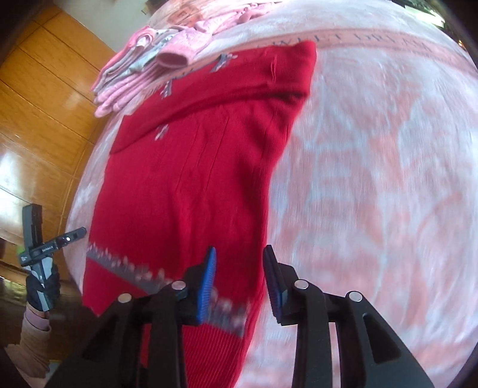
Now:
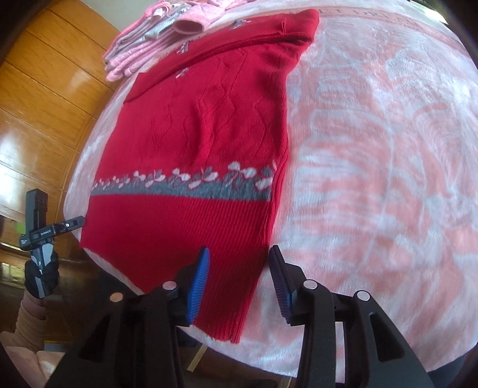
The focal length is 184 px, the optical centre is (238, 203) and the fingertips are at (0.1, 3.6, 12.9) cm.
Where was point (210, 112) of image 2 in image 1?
[187, 214]
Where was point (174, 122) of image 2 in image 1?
[154, 210]
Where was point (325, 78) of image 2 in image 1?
[320, 175]
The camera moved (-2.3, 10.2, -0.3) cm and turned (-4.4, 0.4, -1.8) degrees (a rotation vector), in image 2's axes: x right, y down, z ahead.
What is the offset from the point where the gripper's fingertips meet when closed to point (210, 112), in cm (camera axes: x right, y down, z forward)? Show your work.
Match in image 1: (187, 214)
Lens distortion: too large to triangulate
Estimated depth ≈ 19.5 cm
Right of the camera ≈ -3.3 cm
Down from the camera ≈ -10.7 cm
From the fingertips = (right, down, depth) - fingertips = (-3.3, -10.7, 19.5) - (0.1, 3.6, 12.9) = (-3.4, -14.3, 6.6) cm
Would closing now pinch that exact spot? no
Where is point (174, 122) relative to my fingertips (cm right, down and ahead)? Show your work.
Match in image 1: (154, 210)
Lens distortion: too large to triangulate
Estimated depth ≈ 22.4 cm
Right of the camera ≈ -8.9 cm
Down from the camera ≈ -11.1 cm
From the fingertips = (right, down, depth) - fingertips = (-8.9, -11.1, 22.4) - (0.1, 3.6, 12.9) = (-9.0, -14.7, 9.5) cm
Would closing now pinch that exact spot? no
